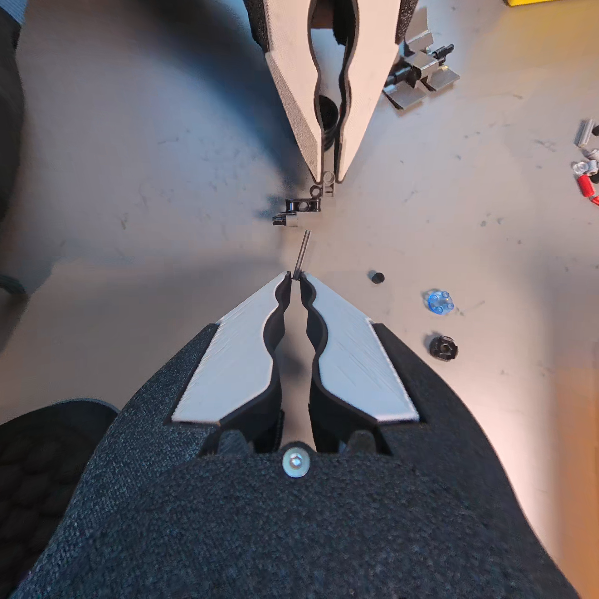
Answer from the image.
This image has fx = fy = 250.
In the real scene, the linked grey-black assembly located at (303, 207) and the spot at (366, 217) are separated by 4.8 centimeters, point to point.
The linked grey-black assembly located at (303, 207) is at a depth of 16.4 centimeters.
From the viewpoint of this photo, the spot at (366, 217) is 17.9 centimeters away.
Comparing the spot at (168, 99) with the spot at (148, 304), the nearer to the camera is the spot at (148, 304).
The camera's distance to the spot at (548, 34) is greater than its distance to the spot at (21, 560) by 8.8 centimeters.
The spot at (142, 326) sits 16.4 centimeters from the camera.
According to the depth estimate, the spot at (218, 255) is 17.4 centimeters from the camera.
